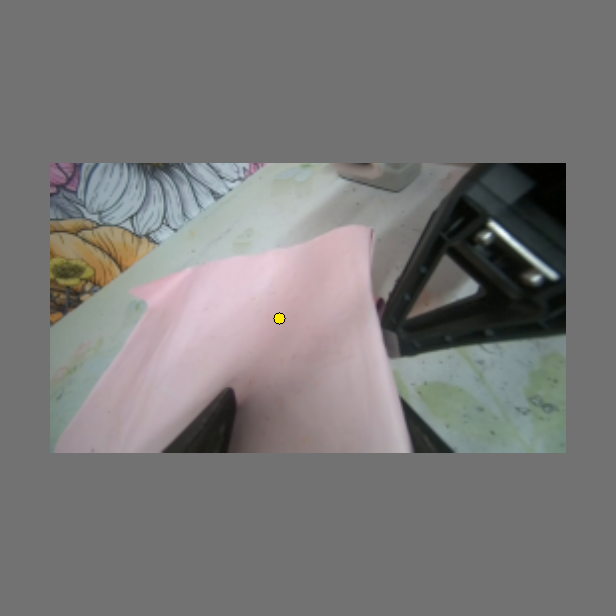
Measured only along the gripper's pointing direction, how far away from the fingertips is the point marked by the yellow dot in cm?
roughly 3.4 centimeters
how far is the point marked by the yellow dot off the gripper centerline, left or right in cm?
left by 1.7 centimeters
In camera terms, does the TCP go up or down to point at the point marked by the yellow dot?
up
